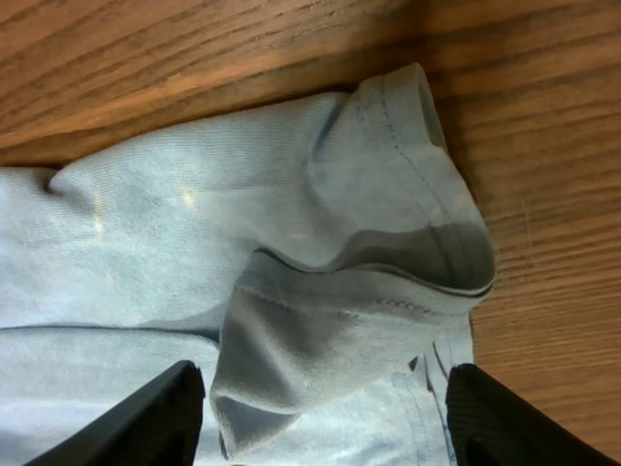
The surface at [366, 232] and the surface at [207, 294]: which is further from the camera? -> The surface at [207, 294]
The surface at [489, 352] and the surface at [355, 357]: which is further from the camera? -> The surface at [489, 352]
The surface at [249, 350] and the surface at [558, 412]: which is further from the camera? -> The surface at [558, 412]
